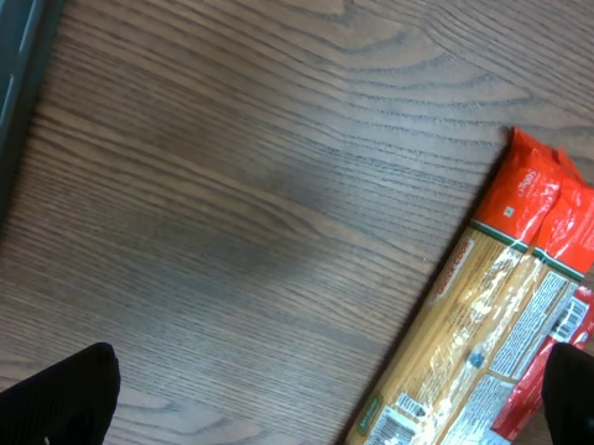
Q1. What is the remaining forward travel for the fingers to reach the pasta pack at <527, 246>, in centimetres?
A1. 14.5

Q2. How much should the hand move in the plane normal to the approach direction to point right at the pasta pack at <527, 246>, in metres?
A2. 0.126 right, 0.049 down

